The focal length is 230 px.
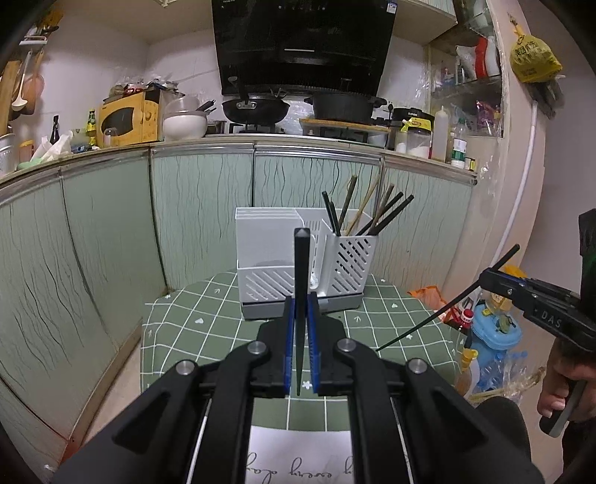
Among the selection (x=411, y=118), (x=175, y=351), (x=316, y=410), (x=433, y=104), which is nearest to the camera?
(x=316, y=410)

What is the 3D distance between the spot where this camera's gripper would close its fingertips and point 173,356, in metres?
0.29

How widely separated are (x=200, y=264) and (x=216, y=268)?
7.5cm

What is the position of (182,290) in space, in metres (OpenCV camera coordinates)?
(-0.249, 0.092, 0.441)

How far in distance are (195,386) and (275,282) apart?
1.057 ft

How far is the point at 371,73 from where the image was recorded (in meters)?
0.91

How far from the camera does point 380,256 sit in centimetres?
86.9

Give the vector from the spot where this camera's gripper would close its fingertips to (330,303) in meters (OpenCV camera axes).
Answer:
(0.061, 0.070, 0.290)

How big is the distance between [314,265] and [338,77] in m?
1.13

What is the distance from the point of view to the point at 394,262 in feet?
2.88

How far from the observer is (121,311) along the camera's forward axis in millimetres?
648

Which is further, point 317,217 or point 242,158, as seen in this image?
point 242,158

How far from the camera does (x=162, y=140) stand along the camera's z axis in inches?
33.56

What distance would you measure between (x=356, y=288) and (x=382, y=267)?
20.32 inches

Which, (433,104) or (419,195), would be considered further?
(433,104)

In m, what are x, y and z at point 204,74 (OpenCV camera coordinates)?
(-0.596, -1.094, 1.050)

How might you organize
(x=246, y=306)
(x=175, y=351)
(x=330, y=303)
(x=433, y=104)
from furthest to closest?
(x=433, y=104) → (x=330, y=303) → (x=246, y=306) → (x=175, y=351)

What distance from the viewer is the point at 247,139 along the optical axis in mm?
725

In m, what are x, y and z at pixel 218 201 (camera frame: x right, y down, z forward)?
(-0.299, -0.173, 0.814)

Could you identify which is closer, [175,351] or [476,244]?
[175,351]

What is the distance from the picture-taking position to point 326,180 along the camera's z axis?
0.77 meters

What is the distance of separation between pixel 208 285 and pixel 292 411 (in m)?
0.33

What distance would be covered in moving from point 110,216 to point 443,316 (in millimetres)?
1221

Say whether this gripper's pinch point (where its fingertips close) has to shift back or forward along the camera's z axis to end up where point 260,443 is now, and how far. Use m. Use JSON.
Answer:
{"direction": "forward", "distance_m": 0.065}

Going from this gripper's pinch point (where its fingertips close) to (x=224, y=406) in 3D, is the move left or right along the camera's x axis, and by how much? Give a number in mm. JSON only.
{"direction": "left", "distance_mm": 19}

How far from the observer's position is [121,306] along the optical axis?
64.8 centimetres

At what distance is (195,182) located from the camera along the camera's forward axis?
30.86 inches
